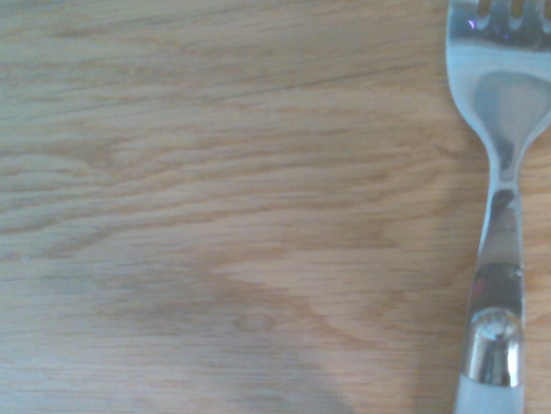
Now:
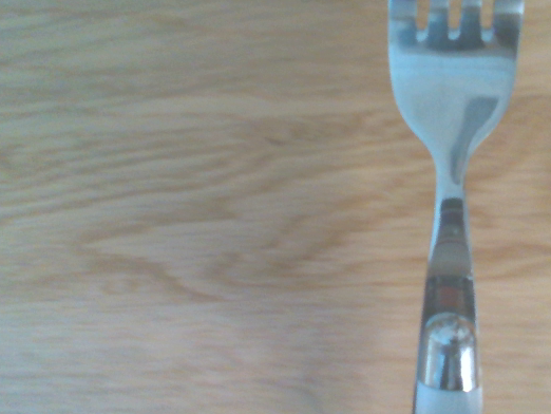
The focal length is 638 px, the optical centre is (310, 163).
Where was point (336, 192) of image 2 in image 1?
[524, 221]
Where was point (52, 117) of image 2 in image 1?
[170, 107]
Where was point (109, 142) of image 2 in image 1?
[240, 142]
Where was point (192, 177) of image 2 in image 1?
[342, 192]
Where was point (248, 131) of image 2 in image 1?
[418, 138]
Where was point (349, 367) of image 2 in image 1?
out of view
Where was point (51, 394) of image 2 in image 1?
out of view
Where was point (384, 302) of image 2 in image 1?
out of view
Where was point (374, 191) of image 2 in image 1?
out of view
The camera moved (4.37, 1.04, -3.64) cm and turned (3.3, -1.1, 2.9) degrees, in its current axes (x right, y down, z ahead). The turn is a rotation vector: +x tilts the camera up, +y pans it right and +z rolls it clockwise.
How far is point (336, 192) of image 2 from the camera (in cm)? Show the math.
Same point in image 1: (524, 221)
Lens distortion: small
Corrected for the turn = (524, 221) rotated by (-3.3, 1.1, -2.9) degrees = (543, 247)
Parallax in x = 543 - 336 = 207 px
Pixels from centre = 543 - 310 = 233 px
Depth = (focal length * move right - pixels from centre * move ahead) / parallax = (638 * 4.37 - 233 * (-3.64)) / 207 = (2788.06 - (-848.12)) / 207 = 3636.18 / 207 = 17.6 cm
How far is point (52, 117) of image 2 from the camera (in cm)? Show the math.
Same point in image 1: (170, 107)
Lens distortion: small
Corrected for the turn = (170, 107) rotated by (-3.3, 1.1, -2.9) degrees = (181, 151)
Parallax in x = 181 - 52 = 129 px
Pixels from centre = 181 - 310 = -129 px
Depth = (focal length * move right - pixels from centre * move ahead) / parallax = (638 * 4.37 - (-129) * (-3.64)) / 129 = (2788.06 - 469.56) / 129 = 2318.5 / 129 = 18.0 cm
